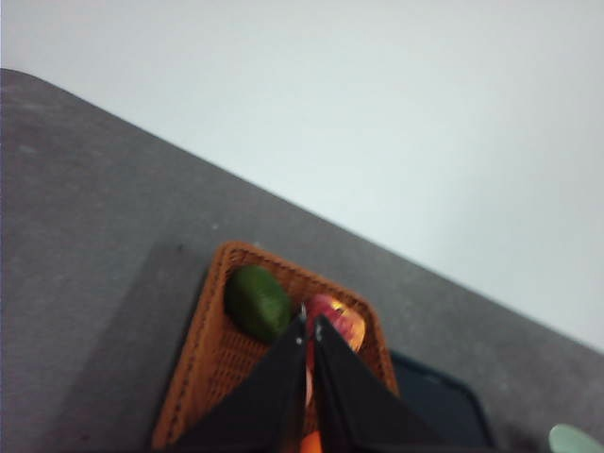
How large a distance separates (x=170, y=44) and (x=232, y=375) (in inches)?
20.17

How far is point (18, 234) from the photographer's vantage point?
402mm

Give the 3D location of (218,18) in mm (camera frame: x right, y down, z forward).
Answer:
(-142, -308, 639)

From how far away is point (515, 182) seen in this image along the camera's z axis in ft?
2.559

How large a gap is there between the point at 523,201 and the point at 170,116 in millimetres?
646

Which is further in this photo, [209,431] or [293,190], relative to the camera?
[293,190]

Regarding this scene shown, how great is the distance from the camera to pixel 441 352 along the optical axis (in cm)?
62.8

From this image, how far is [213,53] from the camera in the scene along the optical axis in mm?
663

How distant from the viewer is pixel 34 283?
36.8cm

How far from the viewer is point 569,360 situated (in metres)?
0.866

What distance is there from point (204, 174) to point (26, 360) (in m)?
0.436

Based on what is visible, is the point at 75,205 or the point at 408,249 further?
the point at 408,249

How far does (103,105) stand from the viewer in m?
0.699

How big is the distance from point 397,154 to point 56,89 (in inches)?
22.18

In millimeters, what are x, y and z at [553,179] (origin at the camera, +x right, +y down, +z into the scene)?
(431, -83, 778)

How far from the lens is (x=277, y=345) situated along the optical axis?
0.105m

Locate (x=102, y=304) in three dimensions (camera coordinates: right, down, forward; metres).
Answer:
(-0.190, 0.071, 0.388)

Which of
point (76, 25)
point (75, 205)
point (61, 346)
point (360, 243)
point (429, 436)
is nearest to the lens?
point (429, 436)

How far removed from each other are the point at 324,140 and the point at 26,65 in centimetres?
47.9

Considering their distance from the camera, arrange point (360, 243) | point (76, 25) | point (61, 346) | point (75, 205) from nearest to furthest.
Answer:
point (61, 346), point (75, 205), point (76, 25), point (360, 243)

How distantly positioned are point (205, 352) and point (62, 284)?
0.509ft

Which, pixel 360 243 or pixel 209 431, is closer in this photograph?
pixel 209 431

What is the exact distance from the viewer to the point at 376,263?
30.11 inches
